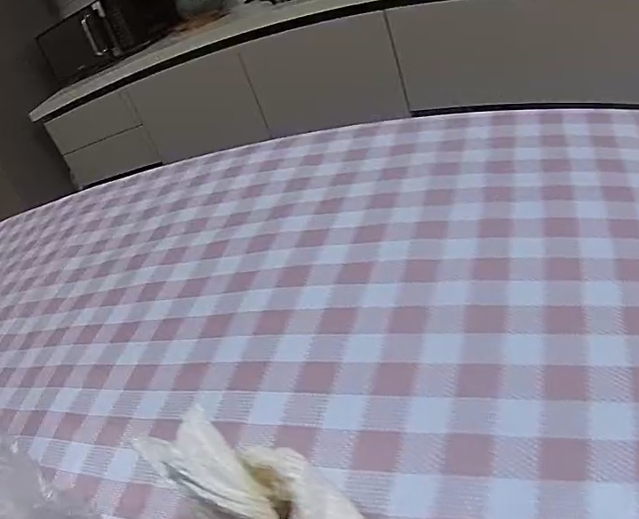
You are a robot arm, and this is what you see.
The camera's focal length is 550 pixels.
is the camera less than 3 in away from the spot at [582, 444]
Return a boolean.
False
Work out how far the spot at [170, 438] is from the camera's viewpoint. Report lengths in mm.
191 mm
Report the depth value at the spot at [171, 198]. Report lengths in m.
0.369 m
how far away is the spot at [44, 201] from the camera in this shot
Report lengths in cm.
197.5 cm
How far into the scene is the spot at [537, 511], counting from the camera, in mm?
125 mm
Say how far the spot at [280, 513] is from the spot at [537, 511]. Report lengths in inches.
2.8 in
